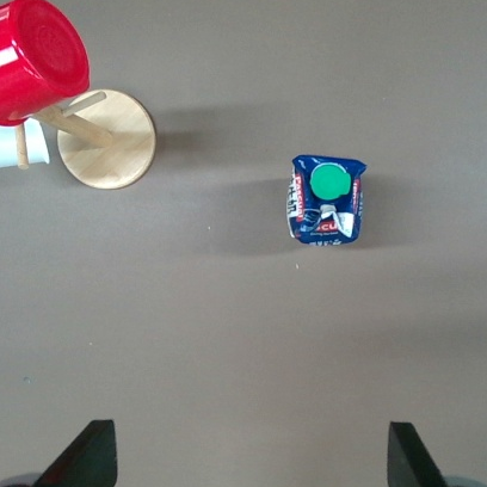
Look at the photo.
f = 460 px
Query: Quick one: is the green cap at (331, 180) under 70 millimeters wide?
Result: Yep.
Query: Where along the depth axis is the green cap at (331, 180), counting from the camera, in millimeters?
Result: Approx. 412 millimeters.
